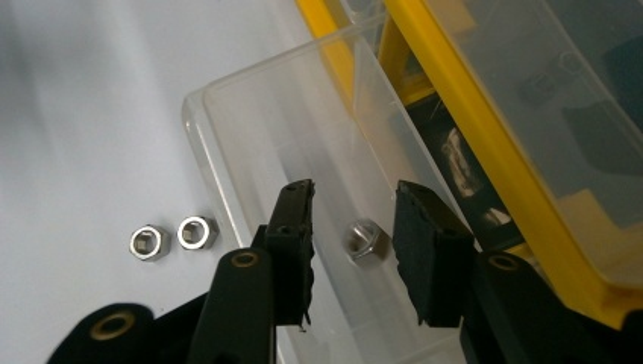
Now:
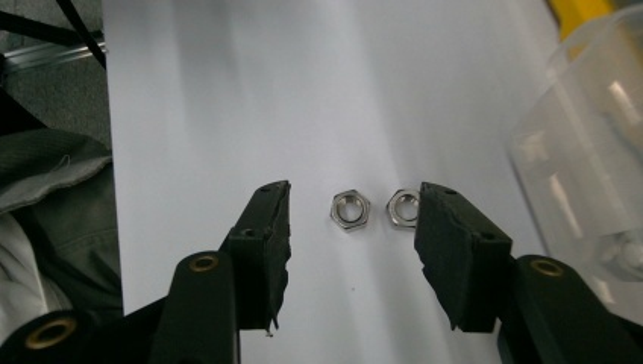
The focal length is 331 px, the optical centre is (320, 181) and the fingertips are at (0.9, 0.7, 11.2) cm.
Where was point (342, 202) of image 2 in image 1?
[141, 236]
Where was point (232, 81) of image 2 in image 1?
[42, 138]
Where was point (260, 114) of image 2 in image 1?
[70, 167]
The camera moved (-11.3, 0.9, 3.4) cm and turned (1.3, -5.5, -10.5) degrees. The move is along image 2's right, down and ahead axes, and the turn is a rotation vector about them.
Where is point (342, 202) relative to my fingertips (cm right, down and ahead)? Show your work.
In image 1: (141, 236)
Lens distortion: small
Without the rotation = (141, 236) rotated by (-1.3, 5.5, 10.5) degrees = (172, 212)
Parallax in x = 172 - 342 = -170 px
Pixels from centre = 172 - 320 = -148 px
Depth = (focal length * move right - pixels from centre * move ahead) / parallax = (331 * (-11.3) - (-148) * 3.4) / (-170) = (-3740.3 - (-503.2)) / (-170) = -3237.1 / (-170) = 19.0 cm
Right of the camera = (x - centre x) * depth / focal length = (342 - 320) * 19.0 / 331 = 1.3 cm
Down from the camera = (y - centre y) * depth / focal length = (202 - 181) * 19.0 / 331 = 1.2 cm
Offset = (right, down, depth) - fingertips = (1.3, 1.2, 19.0) - (0.9, 0.7, 11.2) = (0.4, 0.5, 7.8) cm
Between the fingers? no
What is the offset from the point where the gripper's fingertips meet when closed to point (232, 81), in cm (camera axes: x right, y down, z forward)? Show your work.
In image 1: (42, 138)
Lens distortion: small
Without the rotation = (42, 138) rotated by (-1.3, 5.5, 10.5) degrees = (104, 105)
Parallax in x = 104 - 232 = -128 px
Pixels from centre = 104 - 320 = -216 px
Depth = (focal length * move right - pixels from centre * move ahead) / parallax = (331 * (-11.3) - (-216) * 3.4) / (-128) = (-3740.3 - (-734.4)) / (-128) = -3005.9 / (-128) = 23.5 cm
Right of the camera = (x - centre x) * depth / focal length = (232 - 320) * 23.5 / 331 = -6.2 cm
Down from the camera = (y - centre y) * depth / focal length = (81 - 181) * 23.5 / 331 = -7.1 cm
Offset = (right, down, depth) - fingertips = (-6.2, -7.1, 23.5) - (0.9, 0.7, 11.2) = (-7.1, -7.8, 12.3) cm
Between the fingers? no
